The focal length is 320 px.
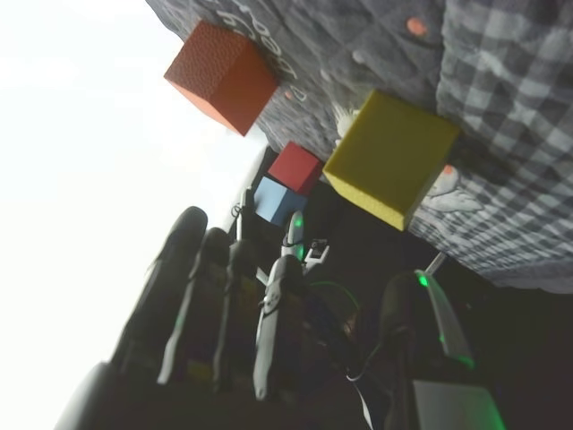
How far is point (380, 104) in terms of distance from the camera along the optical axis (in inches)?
6.22

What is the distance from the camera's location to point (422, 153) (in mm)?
148

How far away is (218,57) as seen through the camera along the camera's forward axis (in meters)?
0.23

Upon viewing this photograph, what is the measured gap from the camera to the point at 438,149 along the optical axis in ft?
0.48

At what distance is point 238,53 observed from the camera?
227 mm

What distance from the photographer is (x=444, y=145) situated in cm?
14.4

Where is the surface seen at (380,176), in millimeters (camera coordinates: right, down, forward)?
(43, -33, 155)

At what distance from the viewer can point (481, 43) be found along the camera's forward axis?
92 mm

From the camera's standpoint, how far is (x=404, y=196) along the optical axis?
14.9 cm

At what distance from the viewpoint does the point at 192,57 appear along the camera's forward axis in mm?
243

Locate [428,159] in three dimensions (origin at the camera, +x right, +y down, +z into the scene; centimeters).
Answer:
(6.4, -4.1, 14.7)
